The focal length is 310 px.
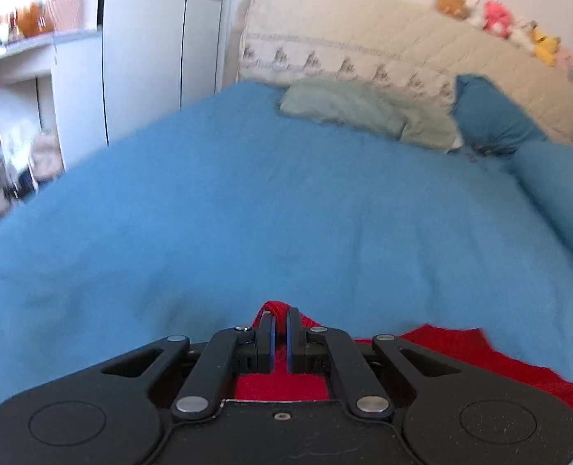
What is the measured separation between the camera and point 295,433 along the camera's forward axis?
5.1 centimetres

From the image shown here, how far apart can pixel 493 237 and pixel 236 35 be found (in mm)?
1556

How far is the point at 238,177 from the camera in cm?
57.1

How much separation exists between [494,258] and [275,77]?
4.141 ft

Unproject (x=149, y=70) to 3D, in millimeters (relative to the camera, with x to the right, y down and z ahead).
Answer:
(-503, -610, 940)

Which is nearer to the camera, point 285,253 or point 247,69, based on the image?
point 285,253

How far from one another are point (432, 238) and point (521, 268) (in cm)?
20.4

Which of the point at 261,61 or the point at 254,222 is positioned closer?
the point at 254,222

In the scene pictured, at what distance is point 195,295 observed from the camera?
1.072 ft

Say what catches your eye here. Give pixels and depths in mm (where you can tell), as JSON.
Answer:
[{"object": "blue bedsheet", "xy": [245, 208], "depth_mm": 486}, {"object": "red garment", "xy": [462, 352]}]

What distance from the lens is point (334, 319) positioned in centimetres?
32.9

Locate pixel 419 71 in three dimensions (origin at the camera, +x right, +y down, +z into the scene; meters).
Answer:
(0.615, -0.753, 1.180)

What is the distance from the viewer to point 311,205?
1.727 feet

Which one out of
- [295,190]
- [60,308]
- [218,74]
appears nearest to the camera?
[60,308]

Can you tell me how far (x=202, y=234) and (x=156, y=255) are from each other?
7.5 centimetres

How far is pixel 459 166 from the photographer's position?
85.4 centimetres

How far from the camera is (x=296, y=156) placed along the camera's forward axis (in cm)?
69.9

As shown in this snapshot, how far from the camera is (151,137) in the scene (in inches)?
26.15
